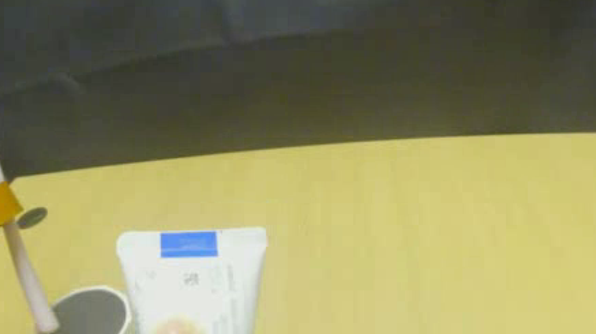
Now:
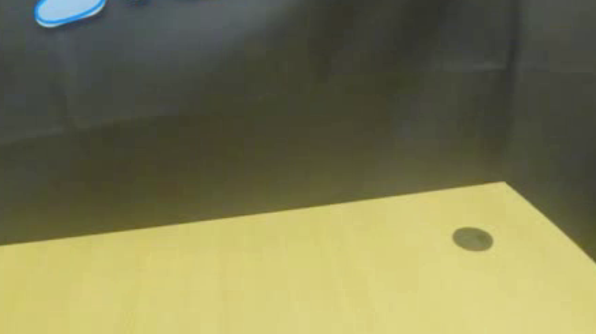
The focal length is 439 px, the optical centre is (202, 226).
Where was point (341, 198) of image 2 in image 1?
[503, 134]
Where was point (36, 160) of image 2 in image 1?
[188, 76]
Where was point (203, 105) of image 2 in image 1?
[375, 26]
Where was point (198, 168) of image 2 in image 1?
[365, 91]
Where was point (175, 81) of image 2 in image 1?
out of view
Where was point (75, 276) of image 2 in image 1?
[236, 196]
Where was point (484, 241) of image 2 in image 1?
out of view
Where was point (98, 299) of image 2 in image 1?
[267, 219]
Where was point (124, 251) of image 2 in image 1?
[287, 173]
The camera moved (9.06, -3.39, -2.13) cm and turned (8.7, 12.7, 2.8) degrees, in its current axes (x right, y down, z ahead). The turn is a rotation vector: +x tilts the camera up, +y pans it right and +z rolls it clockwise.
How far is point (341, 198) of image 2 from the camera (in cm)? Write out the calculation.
Same point in image 1: (503, 134)
Lens distortion: too large to triangulate
Estimated depth: about 61.8 cm
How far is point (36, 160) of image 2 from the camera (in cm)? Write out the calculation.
Same point in image 1: (188, 76)
Lens distortion: too large to triangulate
Estimated depth: about 64.3 cm
